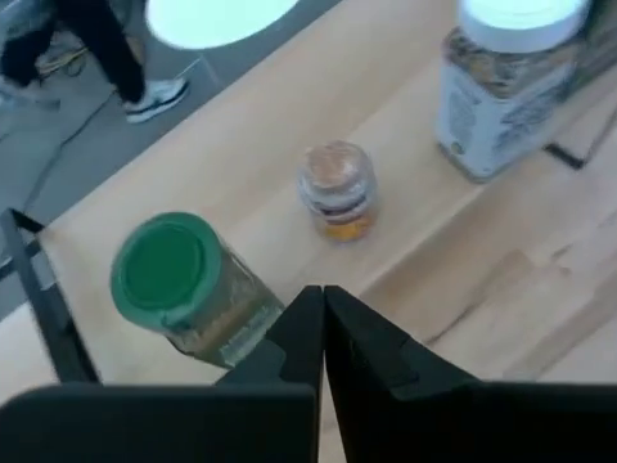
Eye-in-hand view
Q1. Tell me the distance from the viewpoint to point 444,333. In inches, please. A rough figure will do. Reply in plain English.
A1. Relative to the camera, point 444,333 sits at a depth of 14 in.

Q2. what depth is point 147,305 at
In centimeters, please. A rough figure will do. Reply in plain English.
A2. From the lens, point 147,305 is about 14 cm away.

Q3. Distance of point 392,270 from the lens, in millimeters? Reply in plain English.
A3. Relative to the camera, point 392,270 sits at a depth of 242 mm.

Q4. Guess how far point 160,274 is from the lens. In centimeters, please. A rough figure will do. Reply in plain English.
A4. The distance between the lens and point 160,274 is 14 cm.

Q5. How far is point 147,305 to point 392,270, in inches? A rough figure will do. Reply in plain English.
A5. In the real scene, point 147,305 and point 392,270 are separated by 6 in, point to point.

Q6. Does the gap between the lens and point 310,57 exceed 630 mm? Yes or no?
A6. No

